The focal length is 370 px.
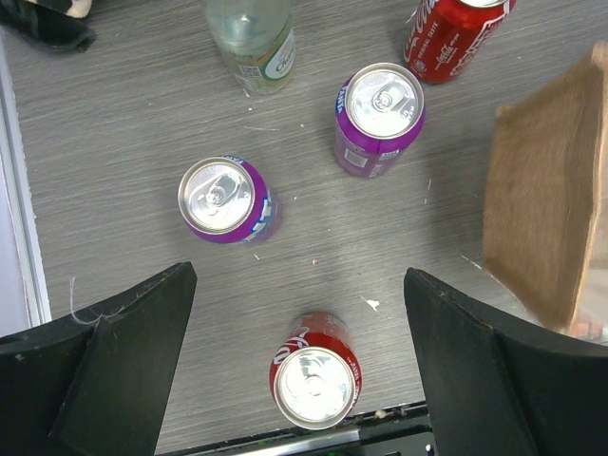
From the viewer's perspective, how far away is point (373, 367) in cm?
35.5

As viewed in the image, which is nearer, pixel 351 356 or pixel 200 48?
pixel 351 356

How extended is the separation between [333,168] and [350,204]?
3.9 centimetres

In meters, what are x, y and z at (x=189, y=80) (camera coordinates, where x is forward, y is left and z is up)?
(0.383, 0.119, 0.155)

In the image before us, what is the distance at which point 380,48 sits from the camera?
1.222ft

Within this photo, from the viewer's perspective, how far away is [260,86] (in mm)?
351

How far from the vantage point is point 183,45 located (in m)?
0.385

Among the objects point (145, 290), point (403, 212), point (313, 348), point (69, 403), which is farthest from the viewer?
point (403, 212)

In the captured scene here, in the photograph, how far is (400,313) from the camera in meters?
0.357

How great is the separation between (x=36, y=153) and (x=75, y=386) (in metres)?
0.411

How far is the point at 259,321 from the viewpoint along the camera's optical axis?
1.195ft

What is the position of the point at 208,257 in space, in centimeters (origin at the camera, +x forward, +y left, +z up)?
(37.1, 9.5, -2.8)

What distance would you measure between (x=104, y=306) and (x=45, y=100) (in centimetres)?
40.1

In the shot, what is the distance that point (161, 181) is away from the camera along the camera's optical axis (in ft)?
1.242

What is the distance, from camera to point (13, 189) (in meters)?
0.386

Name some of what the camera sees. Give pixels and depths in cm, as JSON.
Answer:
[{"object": "red can", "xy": [318, 380], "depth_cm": 24.5}, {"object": "purple can", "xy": [228, 199], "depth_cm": 25.7}]

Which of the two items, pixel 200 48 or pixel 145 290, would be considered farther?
pixel 200 48

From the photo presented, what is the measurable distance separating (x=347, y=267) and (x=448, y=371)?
0.847 ft
